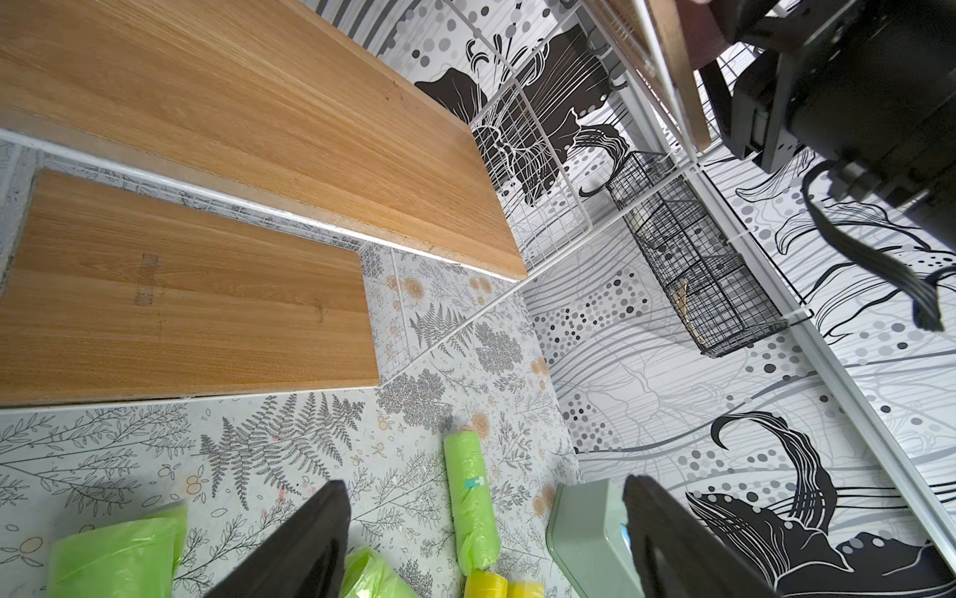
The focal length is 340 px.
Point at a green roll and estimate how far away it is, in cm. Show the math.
Location: (473, 509)
Edges: (451, 505), (491, 500)
Apparent size = √((491 − 451)² + (505 − 500)²) = 40 px
True size ≈ 5.1 cm
Distance from the camera = focal length × true size / apparent size = 340 × 5.1 / 40 = 43.3 cm
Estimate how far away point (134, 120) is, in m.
0.125
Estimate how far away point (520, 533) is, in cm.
50.3
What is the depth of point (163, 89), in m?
0.139
